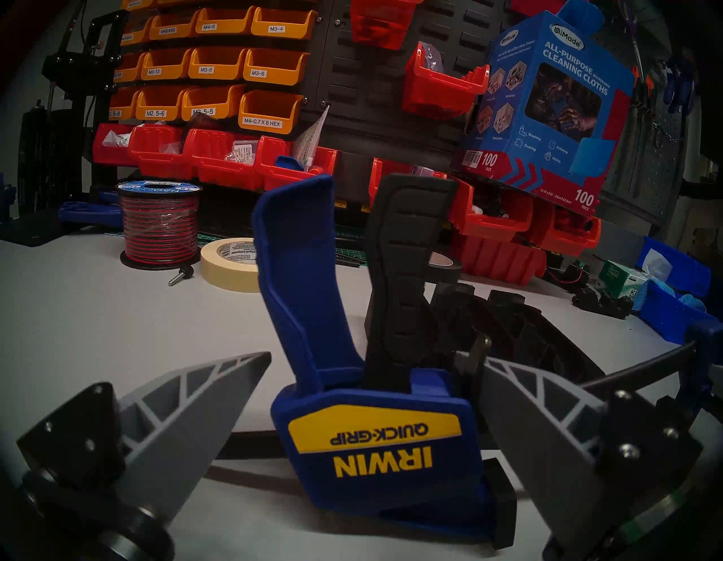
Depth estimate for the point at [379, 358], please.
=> 9.9 cm.
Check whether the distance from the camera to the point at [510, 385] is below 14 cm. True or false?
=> True.
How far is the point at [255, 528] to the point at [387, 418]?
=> 8.3 cm.
